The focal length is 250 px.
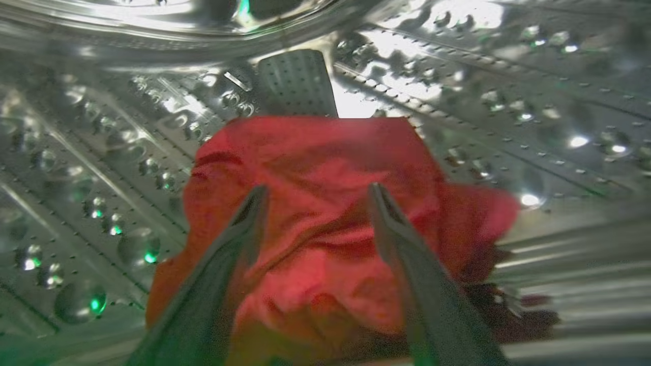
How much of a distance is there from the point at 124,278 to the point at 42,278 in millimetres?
48

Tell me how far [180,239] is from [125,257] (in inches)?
1.50

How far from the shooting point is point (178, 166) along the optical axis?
0.727 ft

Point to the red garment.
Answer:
(315,152)

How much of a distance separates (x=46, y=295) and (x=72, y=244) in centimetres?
3.5

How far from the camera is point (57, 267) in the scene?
163mm

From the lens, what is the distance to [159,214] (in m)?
0.20

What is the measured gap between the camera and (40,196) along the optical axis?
0.562ft

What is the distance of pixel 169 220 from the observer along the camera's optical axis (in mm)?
204

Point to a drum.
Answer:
[92, 168]

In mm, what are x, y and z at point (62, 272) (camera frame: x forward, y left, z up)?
(164, 178, -65)

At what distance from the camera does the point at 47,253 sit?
0.16 m

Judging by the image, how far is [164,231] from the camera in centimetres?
19.9

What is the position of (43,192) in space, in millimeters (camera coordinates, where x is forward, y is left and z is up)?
(173, 203, -11)

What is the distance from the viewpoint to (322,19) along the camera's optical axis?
9.86 inches
